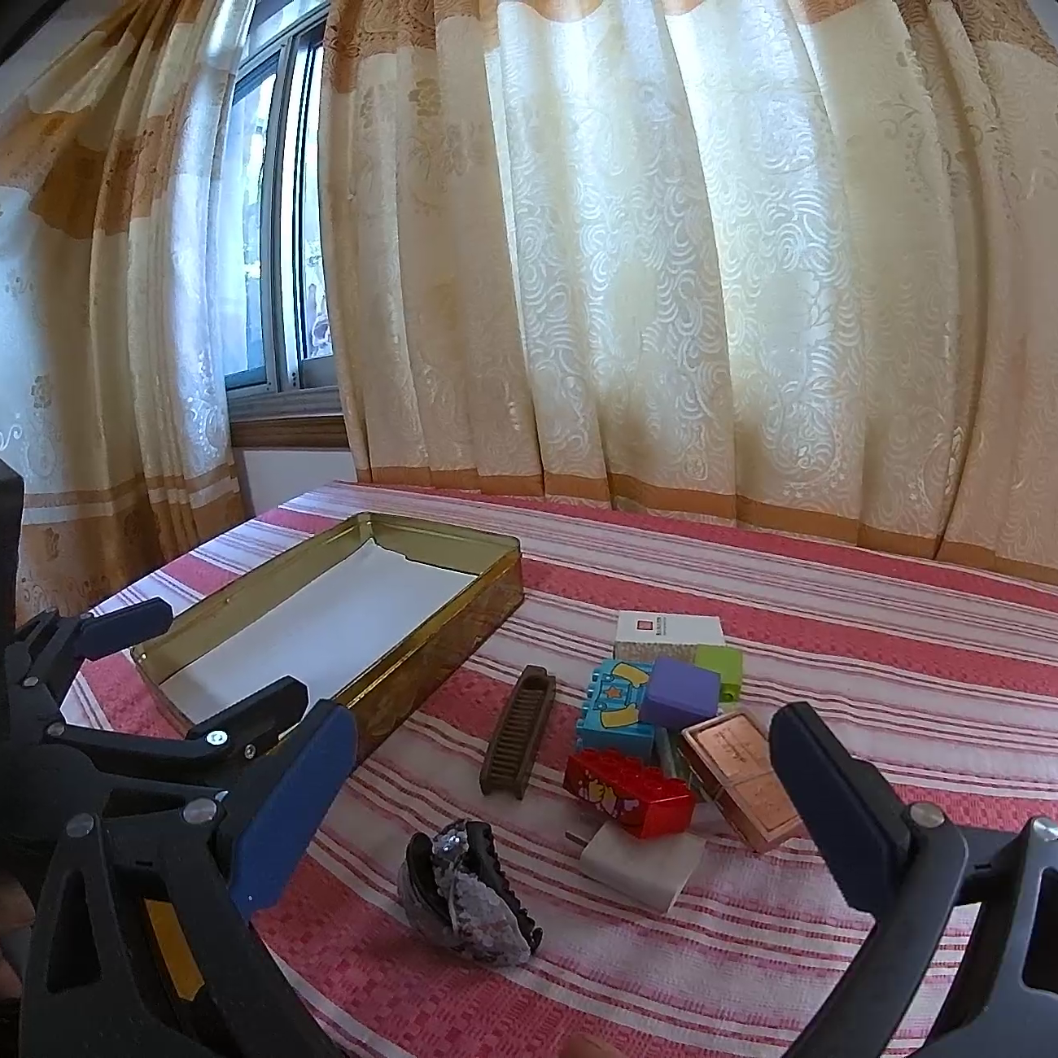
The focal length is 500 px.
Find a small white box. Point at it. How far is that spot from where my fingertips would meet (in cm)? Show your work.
Where the fingertips would meet: at (566, 698), depth ~ 12.9 cm
Small white box: at (644, 637), depth ~ 33.4 cm
Forward = object depth - fingertip depth = 33.4 - 12.9 = 20.5 cm
Right of the fingertips ~ 5.5 cm
Down from the fingertips ~ 1.6 cm
Distance = sqrt(forward**2 + right**2 + down**2) = sqrt(20.5**2 + 5.5**2 + 1.6**2) = 21.3 cm
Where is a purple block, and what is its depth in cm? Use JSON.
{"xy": [679, 692], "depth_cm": 24.9}
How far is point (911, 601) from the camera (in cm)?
40.5
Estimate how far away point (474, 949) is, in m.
0.15
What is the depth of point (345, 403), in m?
0.70
